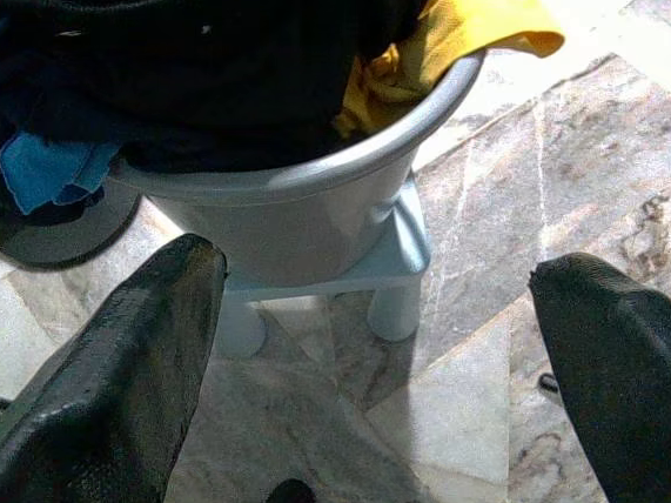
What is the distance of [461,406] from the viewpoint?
0.765 m

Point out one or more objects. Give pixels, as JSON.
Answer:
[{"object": "basin", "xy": [313, 195]}]

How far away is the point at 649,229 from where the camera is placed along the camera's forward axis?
87.9 centimetres

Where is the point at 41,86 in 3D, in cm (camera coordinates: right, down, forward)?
(-13.5, -7.6, 21.7)

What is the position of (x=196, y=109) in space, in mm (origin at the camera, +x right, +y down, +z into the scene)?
(-67, -69, 231)

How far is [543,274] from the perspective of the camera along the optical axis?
9.7 cm

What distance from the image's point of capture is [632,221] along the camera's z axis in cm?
88.5

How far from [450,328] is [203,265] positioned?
2.508 feet

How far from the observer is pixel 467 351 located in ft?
2.614

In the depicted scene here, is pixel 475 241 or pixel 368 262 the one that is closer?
pixel 368 262

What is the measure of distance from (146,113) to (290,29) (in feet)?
0.260

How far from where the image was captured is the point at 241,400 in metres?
0.772

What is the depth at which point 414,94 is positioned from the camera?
325mm

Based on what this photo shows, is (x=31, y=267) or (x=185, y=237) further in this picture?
(x=31, y=267)

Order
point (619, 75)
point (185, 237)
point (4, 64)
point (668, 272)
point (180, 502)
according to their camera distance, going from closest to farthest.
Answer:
1. point (185, 237)
2. point (4, 64)
3. point (180, 502)
4. point (668, 272)
5. point (619, 75)

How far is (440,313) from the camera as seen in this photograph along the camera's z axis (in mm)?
822

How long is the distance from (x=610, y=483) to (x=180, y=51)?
0.216 metres

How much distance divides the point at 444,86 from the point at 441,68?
0.070 ft
